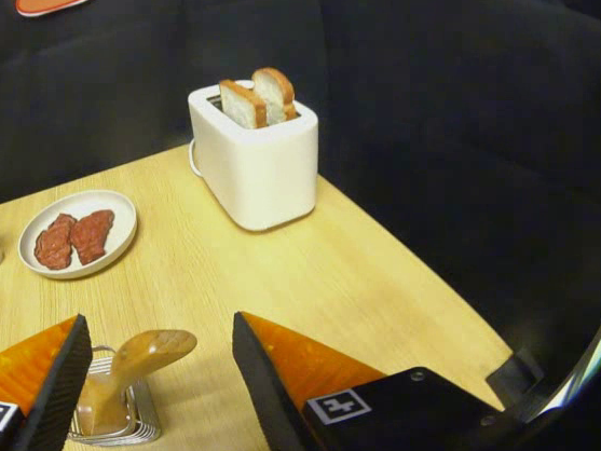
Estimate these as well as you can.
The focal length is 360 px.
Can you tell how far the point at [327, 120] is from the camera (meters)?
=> 0.900 meters
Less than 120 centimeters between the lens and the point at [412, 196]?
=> Yes
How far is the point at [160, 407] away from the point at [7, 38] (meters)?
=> 0.694 meters
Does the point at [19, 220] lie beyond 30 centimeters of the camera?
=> Yes
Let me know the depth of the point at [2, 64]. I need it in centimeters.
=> 38.1 centimeters
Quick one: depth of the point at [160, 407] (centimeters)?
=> 27.7 centimeters
